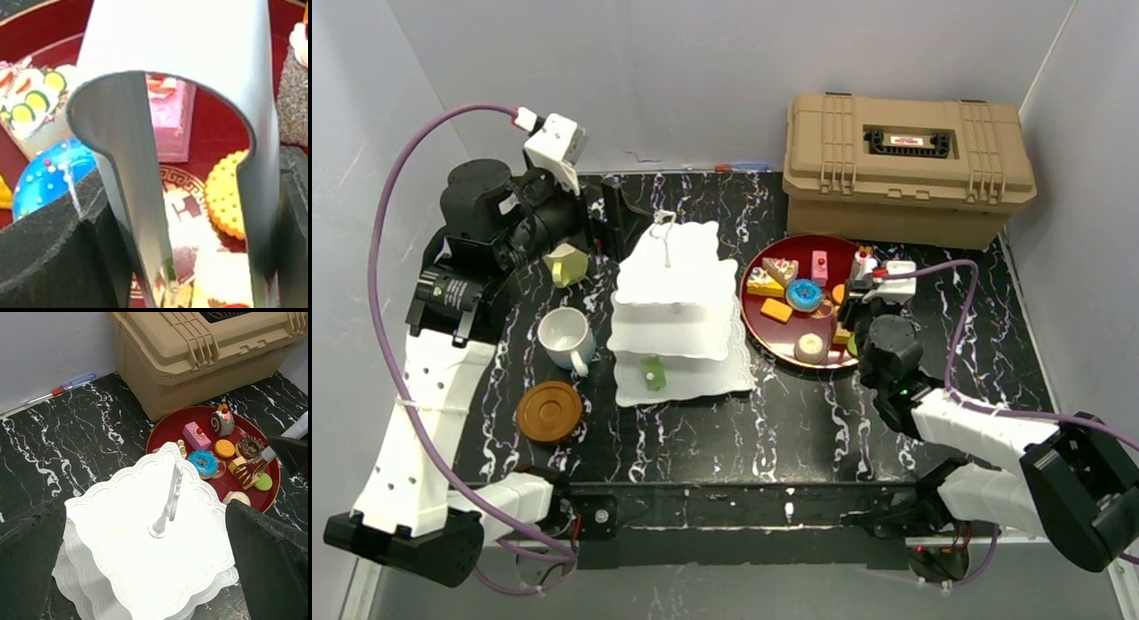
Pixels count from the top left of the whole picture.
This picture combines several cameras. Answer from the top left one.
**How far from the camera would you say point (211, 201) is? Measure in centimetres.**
29.9 cm

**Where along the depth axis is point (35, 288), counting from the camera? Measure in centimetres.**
7.5 cm

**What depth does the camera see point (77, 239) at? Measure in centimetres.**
9.5 cm

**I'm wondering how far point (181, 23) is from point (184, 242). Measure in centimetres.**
24.5 cm

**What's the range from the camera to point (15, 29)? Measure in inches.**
14.6 in

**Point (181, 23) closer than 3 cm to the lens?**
nope

